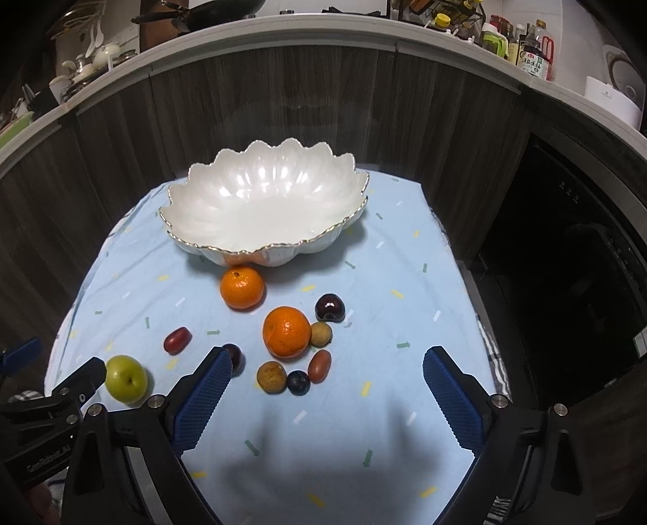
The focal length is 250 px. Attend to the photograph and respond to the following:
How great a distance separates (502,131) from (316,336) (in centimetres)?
70.9

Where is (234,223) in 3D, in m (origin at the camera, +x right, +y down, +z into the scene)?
(-0.136, -0.081, 0.344)

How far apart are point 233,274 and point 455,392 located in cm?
22.6

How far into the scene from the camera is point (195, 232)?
0.308 meters

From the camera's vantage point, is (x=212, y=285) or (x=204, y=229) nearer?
(x=212, y=285)

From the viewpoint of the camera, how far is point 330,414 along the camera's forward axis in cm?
19.0

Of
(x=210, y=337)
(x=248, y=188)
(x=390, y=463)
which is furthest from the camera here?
(x=248, y=188)

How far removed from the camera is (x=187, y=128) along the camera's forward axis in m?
0.483

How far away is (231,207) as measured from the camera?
370mm

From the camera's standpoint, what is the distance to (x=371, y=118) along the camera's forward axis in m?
0.498

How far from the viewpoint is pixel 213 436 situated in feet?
0.554

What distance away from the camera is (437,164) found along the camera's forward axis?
0.580 m

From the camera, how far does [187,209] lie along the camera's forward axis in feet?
1.039

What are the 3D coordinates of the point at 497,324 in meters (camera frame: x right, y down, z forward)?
(0.548, 0.148, 0.657)

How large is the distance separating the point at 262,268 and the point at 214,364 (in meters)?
0.212

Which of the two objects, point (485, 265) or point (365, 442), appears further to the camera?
point (485, 265)

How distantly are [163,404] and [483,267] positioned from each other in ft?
2.981

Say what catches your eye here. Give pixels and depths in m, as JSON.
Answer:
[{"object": "orange", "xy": [286, 330], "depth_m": 0.205}]
